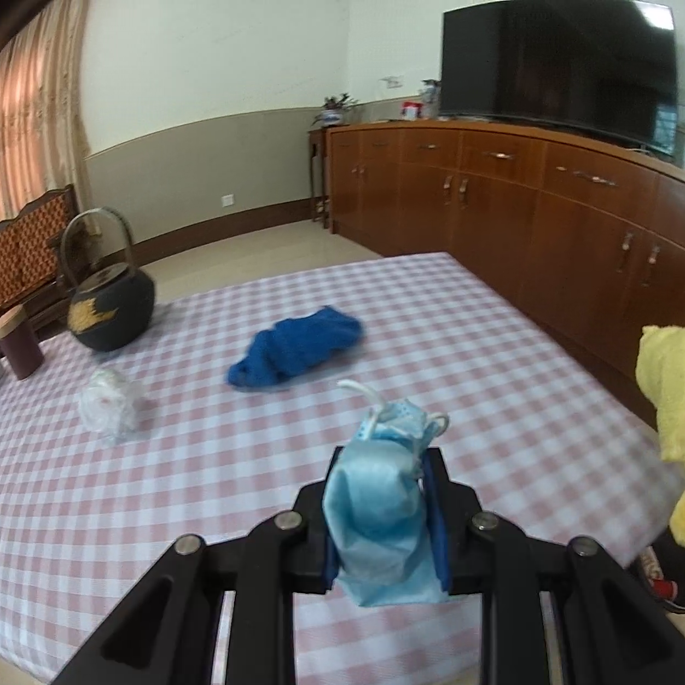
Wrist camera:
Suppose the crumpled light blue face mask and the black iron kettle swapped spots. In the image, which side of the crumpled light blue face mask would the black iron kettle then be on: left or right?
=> right
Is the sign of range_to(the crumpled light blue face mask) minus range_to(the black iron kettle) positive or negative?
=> negative
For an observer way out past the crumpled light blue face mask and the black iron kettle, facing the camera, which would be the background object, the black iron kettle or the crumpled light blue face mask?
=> the crumpled light blue face mask
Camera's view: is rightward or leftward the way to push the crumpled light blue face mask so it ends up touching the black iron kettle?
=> leftward
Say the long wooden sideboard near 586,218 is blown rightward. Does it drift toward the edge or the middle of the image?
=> the edge
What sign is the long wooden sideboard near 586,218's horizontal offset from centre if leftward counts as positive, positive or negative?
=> negative
